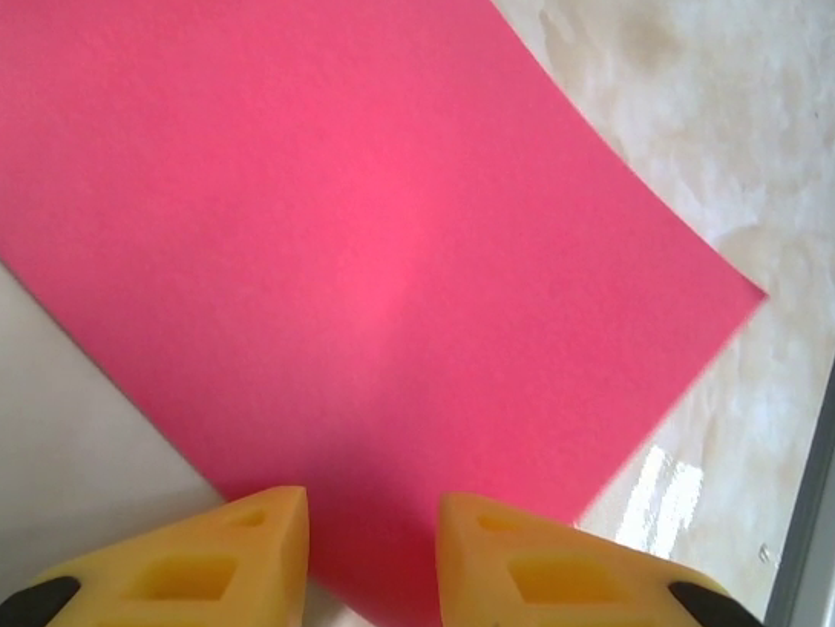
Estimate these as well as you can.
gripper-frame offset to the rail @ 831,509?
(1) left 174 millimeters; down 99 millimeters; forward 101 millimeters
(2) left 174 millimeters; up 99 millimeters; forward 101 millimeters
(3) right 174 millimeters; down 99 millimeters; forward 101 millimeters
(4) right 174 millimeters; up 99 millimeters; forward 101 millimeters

(3)

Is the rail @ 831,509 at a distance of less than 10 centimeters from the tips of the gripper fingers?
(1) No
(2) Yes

(1)

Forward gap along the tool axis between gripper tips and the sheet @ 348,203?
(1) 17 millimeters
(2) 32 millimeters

(2)

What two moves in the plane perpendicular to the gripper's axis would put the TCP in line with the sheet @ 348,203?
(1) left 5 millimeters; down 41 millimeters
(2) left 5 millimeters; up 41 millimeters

(2)

